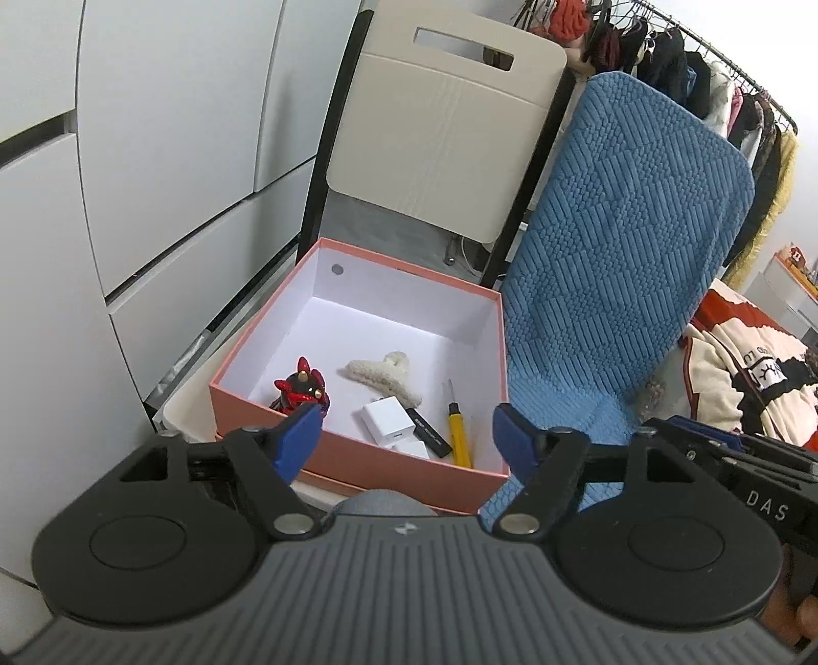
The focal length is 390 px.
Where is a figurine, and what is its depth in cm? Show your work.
Position in the image: (301, 391)
Endpoints: (273, 385), (325, 387)
Apparent size = sqrt((325 - 273)**2 + (387 - 385)**2) = 52 px
Real size ~ 5.9 cm
Depth = focal length * real size / apparent size = 390 * 5.9 / 52 = 44.2 cm
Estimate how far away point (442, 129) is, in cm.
53.8
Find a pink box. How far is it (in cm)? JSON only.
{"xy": [357, 455], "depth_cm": 34.1}
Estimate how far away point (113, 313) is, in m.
0.377
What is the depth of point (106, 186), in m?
0.304
